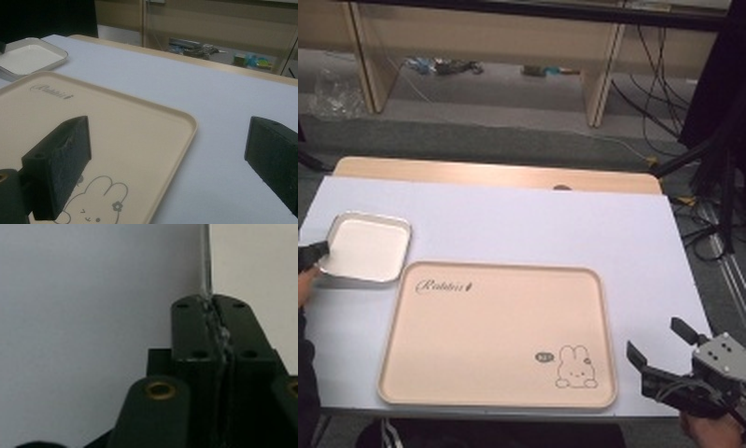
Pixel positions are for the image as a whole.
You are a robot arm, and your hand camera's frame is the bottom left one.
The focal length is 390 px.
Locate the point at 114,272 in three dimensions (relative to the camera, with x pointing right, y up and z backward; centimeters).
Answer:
(-1.3, 2.5, -14.9)

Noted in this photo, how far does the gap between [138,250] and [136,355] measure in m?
0.045

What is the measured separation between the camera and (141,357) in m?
0.136

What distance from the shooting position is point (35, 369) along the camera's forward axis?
0.129m

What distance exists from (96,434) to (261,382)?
64 mm

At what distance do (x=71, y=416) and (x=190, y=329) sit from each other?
0.056 m

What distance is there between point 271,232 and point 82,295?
0.089 metres

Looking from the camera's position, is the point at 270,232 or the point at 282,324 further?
the point at 270,232

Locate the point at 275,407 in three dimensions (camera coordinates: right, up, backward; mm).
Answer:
(22, -12, -67)

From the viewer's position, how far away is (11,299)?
0.138 m

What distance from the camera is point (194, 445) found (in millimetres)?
78

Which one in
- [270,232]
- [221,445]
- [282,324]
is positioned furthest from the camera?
[270,232]

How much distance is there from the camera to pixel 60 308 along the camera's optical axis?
0.139 m

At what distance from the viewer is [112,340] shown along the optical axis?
13.7 centimetres

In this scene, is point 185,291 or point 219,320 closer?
point 219,320

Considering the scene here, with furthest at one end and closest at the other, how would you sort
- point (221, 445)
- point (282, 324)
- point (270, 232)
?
point (270, 232) > point (282, 324) > point (221, 445)

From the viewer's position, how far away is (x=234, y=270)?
0.156 metres

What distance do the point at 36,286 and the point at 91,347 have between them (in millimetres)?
31

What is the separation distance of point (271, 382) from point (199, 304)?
0.111 ft

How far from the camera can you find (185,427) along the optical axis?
62 mm

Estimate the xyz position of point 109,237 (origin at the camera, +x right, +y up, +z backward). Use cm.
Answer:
(-1.6, 4.0, -15.5)

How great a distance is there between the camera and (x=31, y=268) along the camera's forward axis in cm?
14.5

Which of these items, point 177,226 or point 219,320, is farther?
point 177,226
